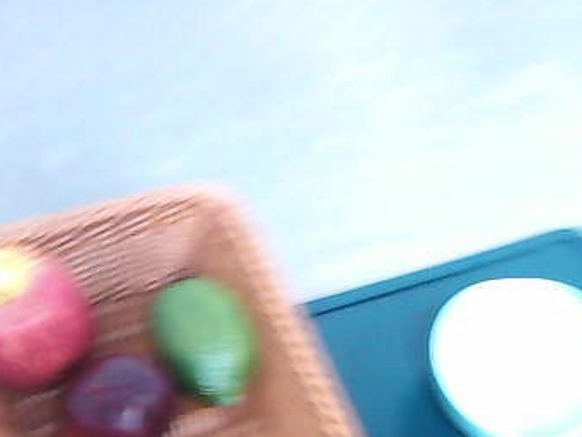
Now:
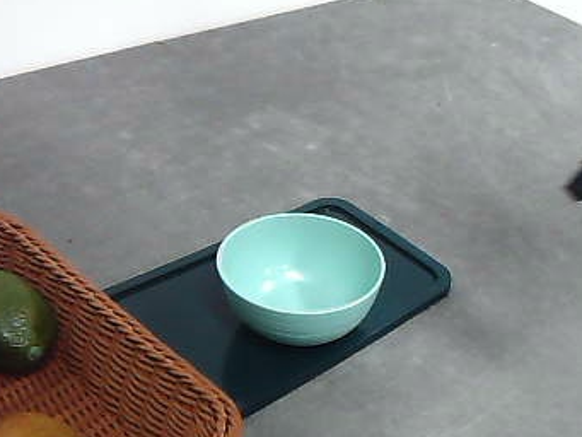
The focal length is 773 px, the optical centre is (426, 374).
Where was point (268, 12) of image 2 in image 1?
out of view
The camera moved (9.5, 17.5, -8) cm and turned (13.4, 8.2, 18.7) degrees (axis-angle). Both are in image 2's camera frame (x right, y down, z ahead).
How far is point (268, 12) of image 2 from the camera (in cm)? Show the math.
Same point in image 1: out of view, so can't triangulate
Estimated depth ≈ 100.9 cm
